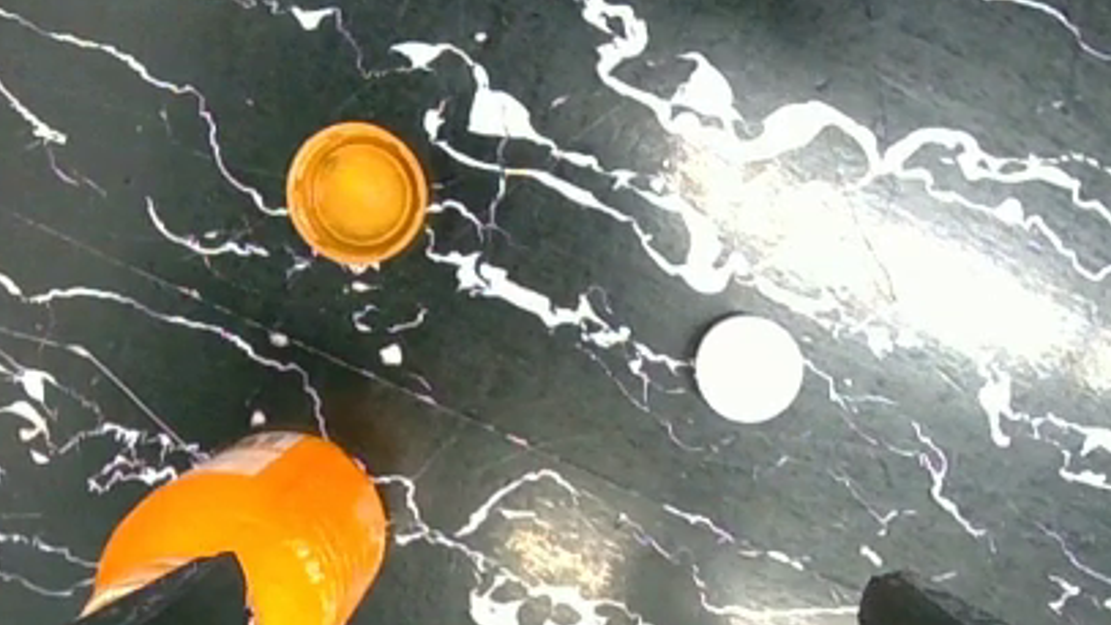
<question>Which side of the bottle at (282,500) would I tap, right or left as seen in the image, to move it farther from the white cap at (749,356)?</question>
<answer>right</answer>
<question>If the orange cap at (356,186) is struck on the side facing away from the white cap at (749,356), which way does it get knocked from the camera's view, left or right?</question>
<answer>right</answer>
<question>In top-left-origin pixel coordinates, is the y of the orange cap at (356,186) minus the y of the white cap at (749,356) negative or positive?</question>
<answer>negative</answer>
